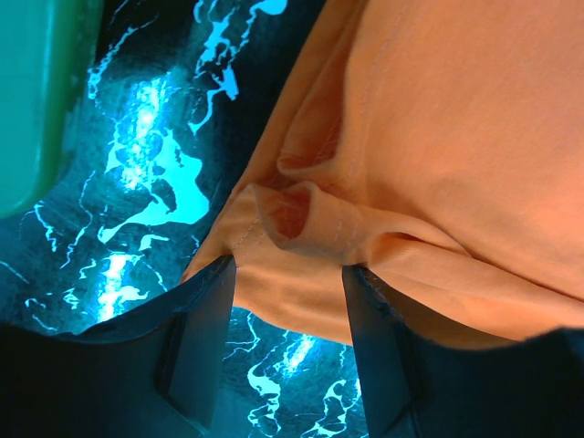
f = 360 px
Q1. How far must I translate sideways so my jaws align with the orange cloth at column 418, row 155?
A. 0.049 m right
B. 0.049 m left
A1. A

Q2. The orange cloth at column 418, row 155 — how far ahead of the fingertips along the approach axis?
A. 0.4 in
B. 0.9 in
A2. B

